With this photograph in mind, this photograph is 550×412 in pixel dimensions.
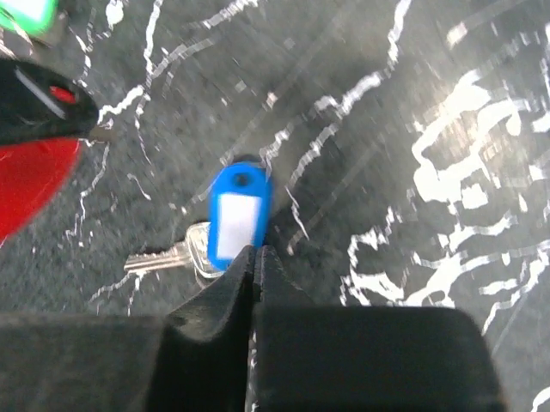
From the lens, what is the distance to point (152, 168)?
15.6cm

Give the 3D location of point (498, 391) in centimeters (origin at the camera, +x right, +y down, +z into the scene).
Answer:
(1.8, 1.5, 3.0)

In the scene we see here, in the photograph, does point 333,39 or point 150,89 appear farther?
point 150,89

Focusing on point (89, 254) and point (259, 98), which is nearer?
point (259, 98)

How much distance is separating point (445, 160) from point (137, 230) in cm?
12.9

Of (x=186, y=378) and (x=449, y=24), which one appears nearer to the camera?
(x=186, y=378)

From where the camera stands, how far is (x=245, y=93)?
138 mm

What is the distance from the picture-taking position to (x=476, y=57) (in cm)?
11.7

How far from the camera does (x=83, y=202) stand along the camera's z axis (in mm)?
169

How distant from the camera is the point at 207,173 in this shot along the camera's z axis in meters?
0.150

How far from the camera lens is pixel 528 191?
124 mm

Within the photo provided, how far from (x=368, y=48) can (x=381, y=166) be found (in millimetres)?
40

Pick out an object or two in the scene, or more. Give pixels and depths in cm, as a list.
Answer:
- blue-headed key (235, 215): 14.5 cm

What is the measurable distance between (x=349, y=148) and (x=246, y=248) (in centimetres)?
5.2

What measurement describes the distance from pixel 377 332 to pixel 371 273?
11.8cm

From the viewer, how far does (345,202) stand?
140 millimetres

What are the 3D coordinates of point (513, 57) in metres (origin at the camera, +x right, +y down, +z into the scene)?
(0.074, -0.046, 0.115)

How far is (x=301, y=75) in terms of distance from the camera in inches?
5.17
